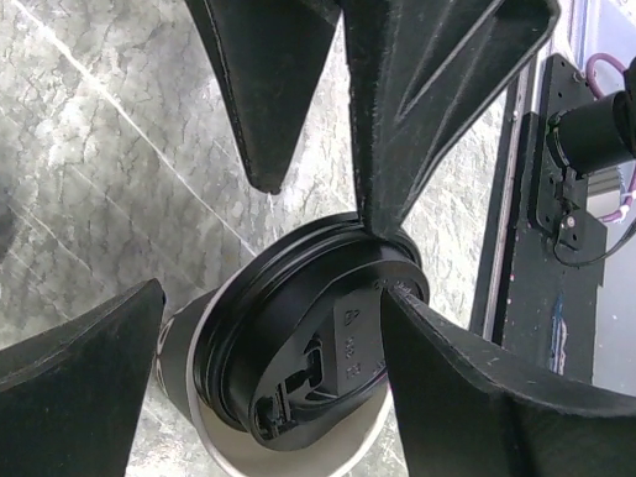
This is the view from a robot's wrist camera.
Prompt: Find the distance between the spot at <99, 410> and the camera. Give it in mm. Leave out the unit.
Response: 101

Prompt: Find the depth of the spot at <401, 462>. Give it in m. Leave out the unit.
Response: 0.324

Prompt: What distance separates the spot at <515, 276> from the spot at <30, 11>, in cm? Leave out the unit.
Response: 39.6

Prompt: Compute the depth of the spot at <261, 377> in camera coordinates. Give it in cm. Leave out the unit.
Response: 14.1

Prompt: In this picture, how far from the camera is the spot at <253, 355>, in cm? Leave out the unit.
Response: 14.4

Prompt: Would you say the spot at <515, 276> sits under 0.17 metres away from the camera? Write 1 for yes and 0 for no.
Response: 0

